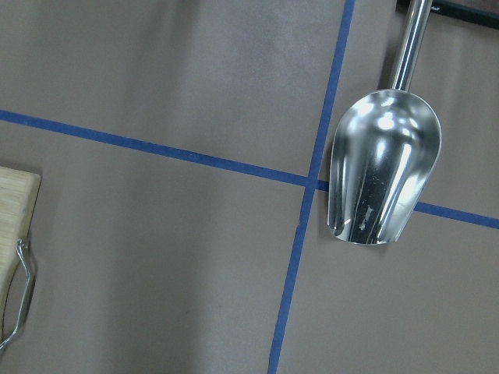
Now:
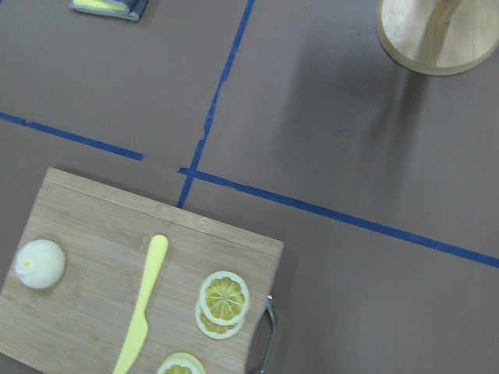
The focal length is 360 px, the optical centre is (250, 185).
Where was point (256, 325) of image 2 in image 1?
[5, 275]
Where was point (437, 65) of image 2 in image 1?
out of view
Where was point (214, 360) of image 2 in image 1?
out of view
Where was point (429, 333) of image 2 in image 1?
[209, 259]
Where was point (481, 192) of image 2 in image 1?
[263, 99]
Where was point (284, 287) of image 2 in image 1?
[45, 228]
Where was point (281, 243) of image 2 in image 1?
[31, 175]
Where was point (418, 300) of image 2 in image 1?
[197, 225]
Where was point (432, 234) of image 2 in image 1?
[211, 150]
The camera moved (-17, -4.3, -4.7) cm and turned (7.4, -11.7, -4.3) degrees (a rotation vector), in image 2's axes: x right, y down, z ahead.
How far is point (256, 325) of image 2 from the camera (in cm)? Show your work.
In image 1: (5, 275)
Lens distortion: small
Corrected for the turn = (5, 275) rotated by (-7.4, 11.7, 4.3) degrees = (87, 298)
Shift in x = 87 − 256 = -169 px
Pixels from centre = 87 − 250 = -163 px
Depth = (focal length × move right − pixels from centre × move ahead) ÷ shift = (360 × (-17) − (-163) × (-4.7)) ÷ (-169) = (-6120 − 766.1) ÷ (-169) = -6886.1 ÷ (-169) = 40.7 cm
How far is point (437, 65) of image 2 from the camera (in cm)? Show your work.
In image 1: out of view, so can't triangulate
Depth ≈ 43.5 cm
